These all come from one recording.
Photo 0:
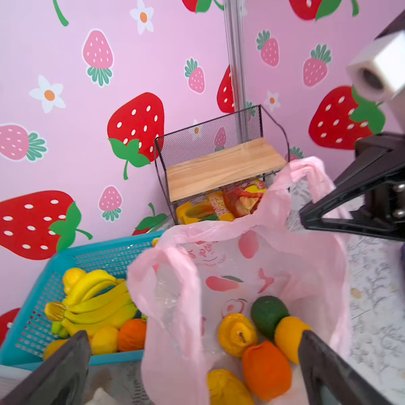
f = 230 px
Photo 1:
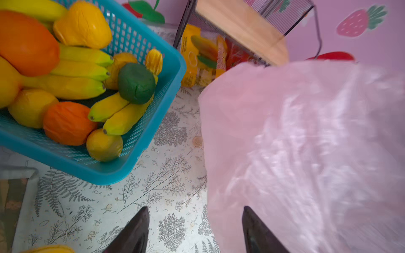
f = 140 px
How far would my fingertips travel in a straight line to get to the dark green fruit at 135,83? 22.5 cm.
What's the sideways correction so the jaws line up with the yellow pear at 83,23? Left by 18.4 cm.
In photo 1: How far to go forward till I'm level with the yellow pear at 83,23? 22.5 cm.
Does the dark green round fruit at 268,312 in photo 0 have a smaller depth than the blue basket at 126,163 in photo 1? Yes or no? No.
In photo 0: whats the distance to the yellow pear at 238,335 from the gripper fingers 32.6 cm.
